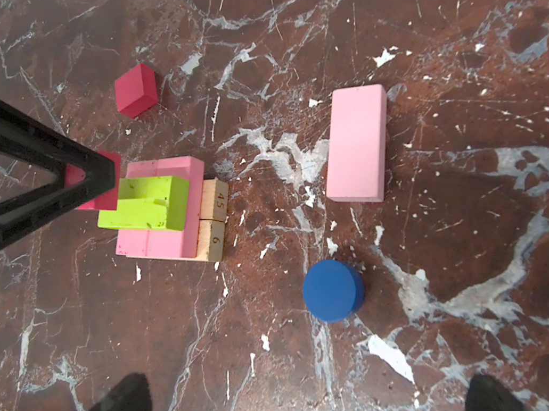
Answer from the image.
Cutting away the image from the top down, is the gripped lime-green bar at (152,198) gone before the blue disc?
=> Yes.
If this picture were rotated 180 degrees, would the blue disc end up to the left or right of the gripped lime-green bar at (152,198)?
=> Left.
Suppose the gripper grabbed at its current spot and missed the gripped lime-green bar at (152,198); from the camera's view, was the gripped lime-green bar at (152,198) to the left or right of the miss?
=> Left.
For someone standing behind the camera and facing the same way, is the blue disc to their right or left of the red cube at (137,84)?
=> Right.
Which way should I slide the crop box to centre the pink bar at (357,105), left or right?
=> Right.
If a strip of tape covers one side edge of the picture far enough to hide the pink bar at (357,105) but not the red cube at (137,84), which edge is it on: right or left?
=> Right.
